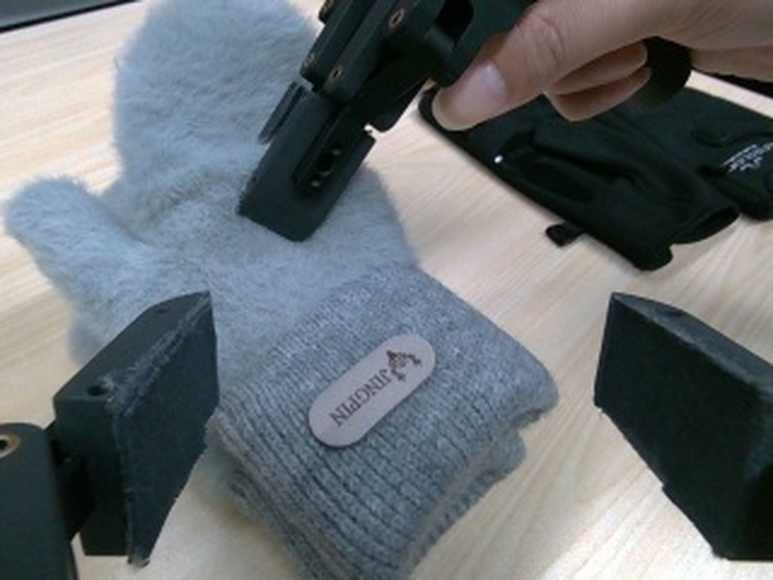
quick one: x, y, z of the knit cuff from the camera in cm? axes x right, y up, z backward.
[0.0, -4.8, -12.0]
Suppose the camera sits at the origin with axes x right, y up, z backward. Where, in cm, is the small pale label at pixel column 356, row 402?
[-0.2, -2.9, -13.4]
